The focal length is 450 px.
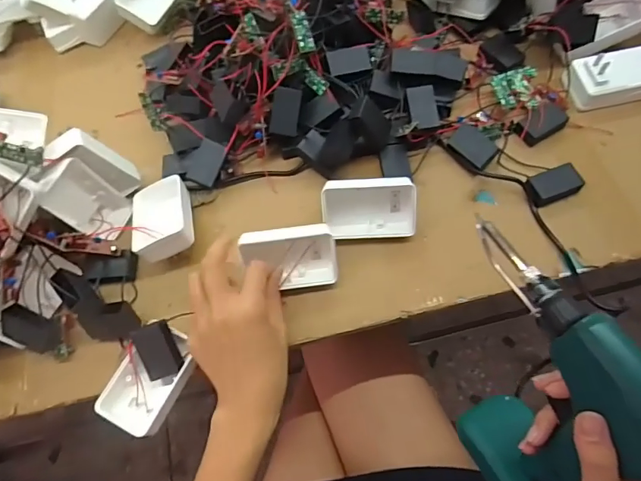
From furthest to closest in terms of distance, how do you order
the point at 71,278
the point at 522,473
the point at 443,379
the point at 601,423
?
the point at 443,379 → the point at 71,278 → the point at 522,473 → the point at 601,423

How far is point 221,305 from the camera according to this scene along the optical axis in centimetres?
36.7

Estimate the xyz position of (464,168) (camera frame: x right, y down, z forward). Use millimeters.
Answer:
(154, -77, 484)

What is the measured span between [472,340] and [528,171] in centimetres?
75.9

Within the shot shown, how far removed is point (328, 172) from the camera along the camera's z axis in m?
0.500

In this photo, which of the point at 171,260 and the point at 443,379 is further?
the point at 443,379

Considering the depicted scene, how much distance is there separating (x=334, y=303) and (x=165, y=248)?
173 mm

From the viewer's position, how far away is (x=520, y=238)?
0.457 metres

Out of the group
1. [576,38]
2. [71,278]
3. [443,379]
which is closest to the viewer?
[71,278]

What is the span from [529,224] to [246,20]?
0.376 metres

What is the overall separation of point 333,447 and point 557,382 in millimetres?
318

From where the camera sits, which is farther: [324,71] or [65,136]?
[324,71]

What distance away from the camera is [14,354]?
0.439 metres

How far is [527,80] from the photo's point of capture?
507 millimetres

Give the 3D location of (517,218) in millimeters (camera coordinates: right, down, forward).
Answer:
(200, -22, 459)

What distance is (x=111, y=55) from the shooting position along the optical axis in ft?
1.985

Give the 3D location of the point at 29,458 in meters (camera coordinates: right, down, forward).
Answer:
(-0.703, 0.528, 1.094)

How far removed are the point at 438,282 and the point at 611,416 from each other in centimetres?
19.4

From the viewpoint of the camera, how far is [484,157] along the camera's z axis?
1.547ft

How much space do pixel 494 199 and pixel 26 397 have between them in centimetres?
49.8

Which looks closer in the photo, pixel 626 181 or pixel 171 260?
pixel 171 260

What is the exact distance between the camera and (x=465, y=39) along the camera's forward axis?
55.4cm

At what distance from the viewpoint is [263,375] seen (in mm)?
370
